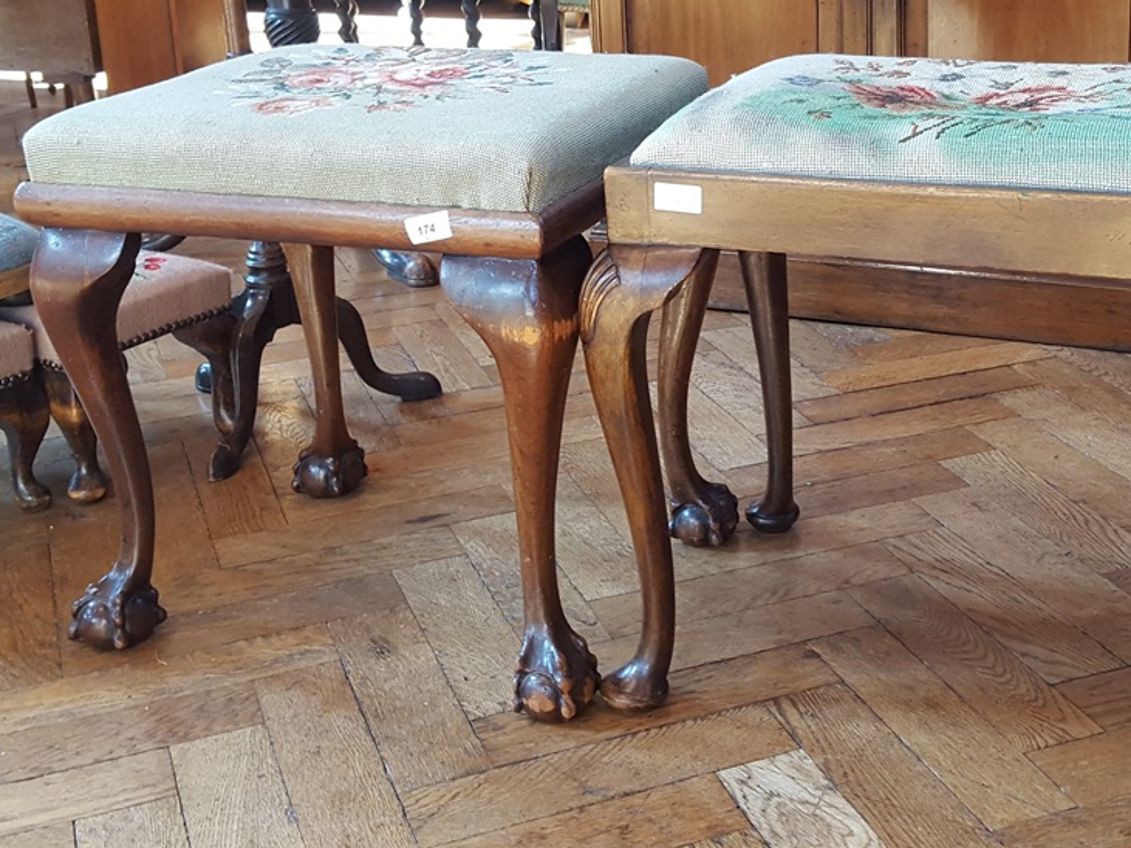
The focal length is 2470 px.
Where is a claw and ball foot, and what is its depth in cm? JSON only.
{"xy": [554, 675], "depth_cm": 175.7}
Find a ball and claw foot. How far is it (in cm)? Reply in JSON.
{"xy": [115, 615], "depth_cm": 188.9}
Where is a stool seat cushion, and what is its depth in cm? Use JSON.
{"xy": [998, 124], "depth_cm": 160.6}
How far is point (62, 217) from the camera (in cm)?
175.2
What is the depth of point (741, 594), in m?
1.973
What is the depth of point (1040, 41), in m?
2.518
